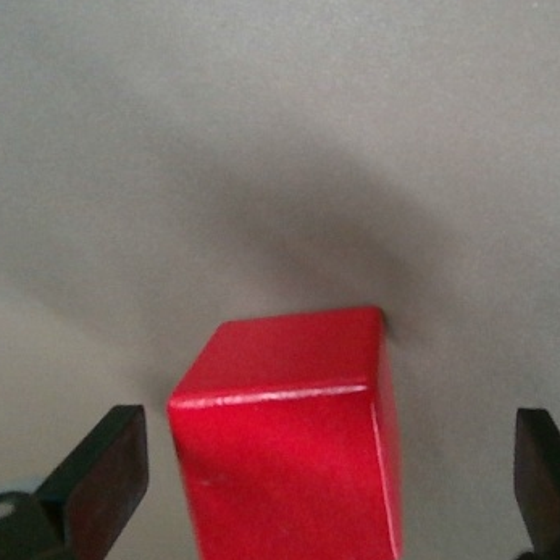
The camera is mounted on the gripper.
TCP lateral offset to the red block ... Left: 1.0 centimeters
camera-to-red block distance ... 13.9 centimeters
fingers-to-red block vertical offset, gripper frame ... Up: 2.0 centimeters
